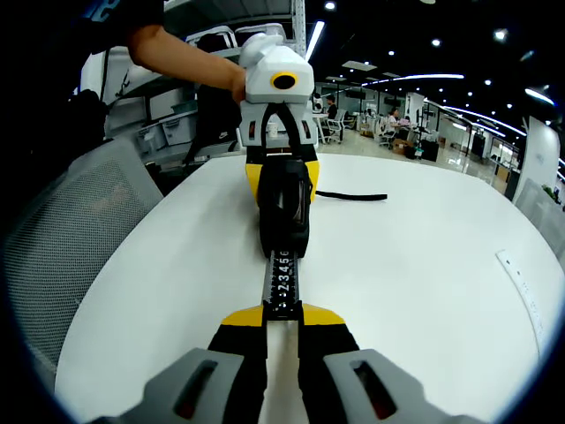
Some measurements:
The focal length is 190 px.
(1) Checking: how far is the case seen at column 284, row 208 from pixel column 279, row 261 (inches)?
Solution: It comes to 2 inches.
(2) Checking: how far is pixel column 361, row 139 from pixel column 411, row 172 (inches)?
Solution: It comes to 206 inches.
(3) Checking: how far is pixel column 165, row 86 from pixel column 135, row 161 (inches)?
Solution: It comes to 59 inches.
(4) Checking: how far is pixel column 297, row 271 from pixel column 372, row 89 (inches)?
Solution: It comes to 267 inches.
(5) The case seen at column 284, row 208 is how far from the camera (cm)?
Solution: It's roughly 16 centimeters from the lens.
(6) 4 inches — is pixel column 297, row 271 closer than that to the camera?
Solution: No.
